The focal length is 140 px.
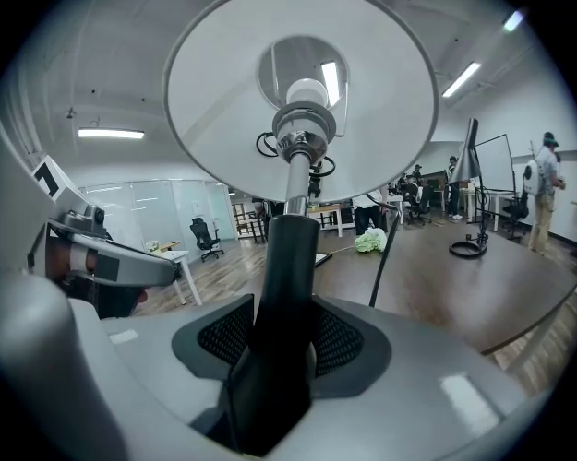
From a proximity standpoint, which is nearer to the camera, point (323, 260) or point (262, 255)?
point (323, 260)

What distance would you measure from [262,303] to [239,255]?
136.95 inches

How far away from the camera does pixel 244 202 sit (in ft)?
16.330

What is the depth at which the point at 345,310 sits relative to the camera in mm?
75

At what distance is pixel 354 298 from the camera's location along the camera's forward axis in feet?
1.038

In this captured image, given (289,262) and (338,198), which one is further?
(338,198)

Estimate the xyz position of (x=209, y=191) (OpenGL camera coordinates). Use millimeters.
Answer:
(-2684, 1331, -4241)

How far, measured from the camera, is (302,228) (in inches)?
3.45

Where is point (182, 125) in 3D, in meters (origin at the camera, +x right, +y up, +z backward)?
(-0.109, 0.109, -0.102)

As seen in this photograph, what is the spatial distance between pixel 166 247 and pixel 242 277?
170.2cm

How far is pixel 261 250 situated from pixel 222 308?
348.3 cm

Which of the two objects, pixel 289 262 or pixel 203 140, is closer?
pixel 289 262

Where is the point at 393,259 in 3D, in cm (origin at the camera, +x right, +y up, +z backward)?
(38.6, -10.7, -43.9)

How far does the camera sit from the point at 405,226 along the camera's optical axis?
2.788 m

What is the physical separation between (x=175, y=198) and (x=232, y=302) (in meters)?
4.488

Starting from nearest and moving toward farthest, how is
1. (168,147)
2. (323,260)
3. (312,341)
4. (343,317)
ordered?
(343,317)
(312,341)
(323,260)
(168,147)

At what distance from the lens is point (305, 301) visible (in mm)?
89

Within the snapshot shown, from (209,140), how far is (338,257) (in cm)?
57.6

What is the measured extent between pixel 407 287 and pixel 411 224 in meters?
3.700

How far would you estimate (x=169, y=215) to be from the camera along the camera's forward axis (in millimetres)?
3014

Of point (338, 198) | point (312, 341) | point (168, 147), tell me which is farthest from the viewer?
point (168, 147)

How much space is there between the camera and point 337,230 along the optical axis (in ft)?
12.225

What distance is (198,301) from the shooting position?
131.1 centimetres
